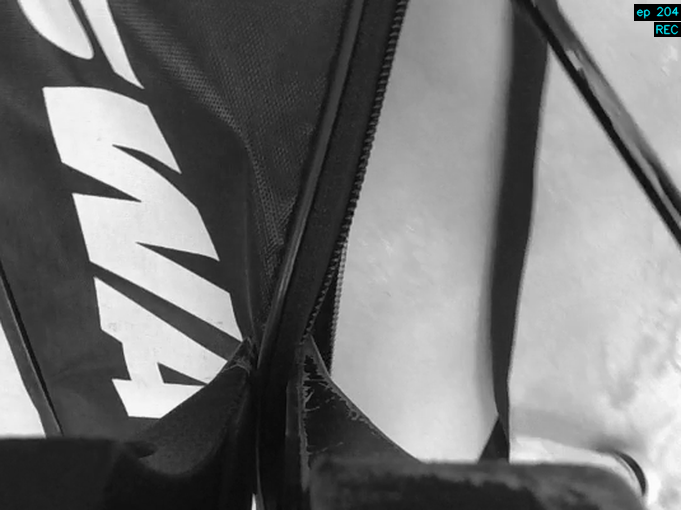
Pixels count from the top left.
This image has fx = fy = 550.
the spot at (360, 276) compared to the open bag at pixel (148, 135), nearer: the open bag at pixel (148, 135)
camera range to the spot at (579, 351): 28 centimetres
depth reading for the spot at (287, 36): 19 centimetres
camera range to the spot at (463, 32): 22 centimetres
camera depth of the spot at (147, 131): 21 centimetres
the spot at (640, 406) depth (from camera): 29 centimetres
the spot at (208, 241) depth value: 22 centimetres
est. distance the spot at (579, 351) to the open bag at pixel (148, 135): 23 centimetres
